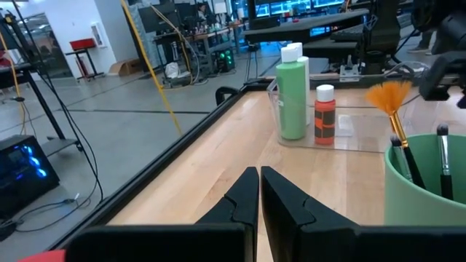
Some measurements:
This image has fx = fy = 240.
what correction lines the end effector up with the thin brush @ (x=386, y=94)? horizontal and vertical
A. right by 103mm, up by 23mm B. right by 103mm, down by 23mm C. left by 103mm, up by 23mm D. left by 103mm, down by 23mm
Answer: A.
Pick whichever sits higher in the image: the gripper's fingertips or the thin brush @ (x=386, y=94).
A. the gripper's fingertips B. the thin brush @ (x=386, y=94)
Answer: B.
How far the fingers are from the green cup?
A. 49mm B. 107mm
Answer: B.
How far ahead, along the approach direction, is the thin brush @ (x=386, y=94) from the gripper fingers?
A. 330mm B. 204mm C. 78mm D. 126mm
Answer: C.
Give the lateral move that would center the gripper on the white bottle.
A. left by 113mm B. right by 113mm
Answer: B.
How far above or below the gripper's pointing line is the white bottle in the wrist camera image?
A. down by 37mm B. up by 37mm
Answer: B.
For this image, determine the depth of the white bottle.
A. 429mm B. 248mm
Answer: A.
